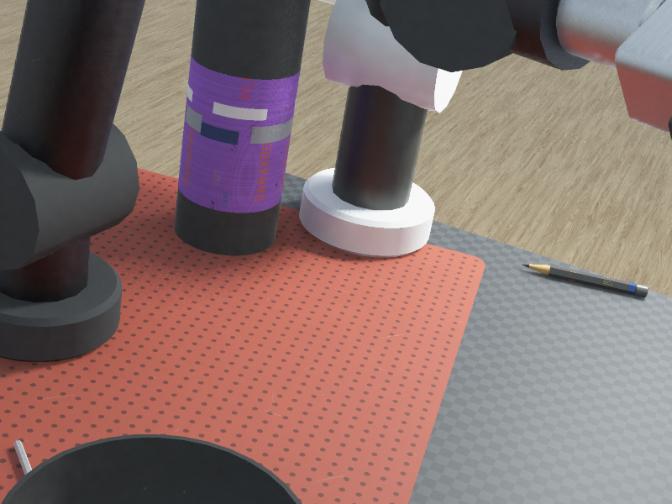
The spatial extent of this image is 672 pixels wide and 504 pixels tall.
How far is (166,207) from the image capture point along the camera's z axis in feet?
3.186

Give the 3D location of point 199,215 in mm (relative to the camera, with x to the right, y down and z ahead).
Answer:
(-112, -30, 898)

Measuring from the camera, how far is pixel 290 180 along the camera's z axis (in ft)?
3.502

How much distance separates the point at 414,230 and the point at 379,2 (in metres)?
0.199

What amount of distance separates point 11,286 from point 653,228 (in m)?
3.035

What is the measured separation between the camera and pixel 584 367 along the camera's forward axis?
2.771 feet

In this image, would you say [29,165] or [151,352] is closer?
[29,165]

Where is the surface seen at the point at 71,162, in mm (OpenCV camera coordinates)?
(-166, -56, 690)

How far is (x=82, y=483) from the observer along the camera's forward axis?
577mm

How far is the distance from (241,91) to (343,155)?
137mm

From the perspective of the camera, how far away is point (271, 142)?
2.869ft

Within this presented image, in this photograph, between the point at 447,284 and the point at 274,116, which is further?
the point at 447,284

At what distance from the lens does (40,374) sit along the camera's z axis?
72.6 centimetres

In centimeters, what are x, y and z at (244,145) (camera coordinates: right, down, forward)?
(-7.2, -8.4, 86.5)

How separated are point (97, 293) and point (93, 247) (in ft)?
0.444

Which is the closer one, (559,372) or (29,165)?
(29,165)

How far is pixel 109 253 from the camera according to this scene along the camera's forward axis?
0.882 m

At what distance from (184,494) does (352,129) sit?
1.378 ft

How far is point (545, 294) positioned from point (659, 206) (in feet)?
9.466

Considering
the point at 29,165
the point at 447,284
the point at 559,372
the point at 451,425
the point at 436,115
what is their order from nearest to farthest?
the point at 29,165, the point at 451,425, the point at 559,372, the point at 447,284, the point at 436,115

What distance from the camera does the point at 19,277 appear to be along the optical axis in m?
0.729

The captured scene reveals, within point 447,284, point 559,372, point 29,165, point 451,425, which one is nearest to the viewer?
point 29,165

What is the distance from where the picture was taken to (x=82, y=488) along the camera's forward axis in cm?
57.8
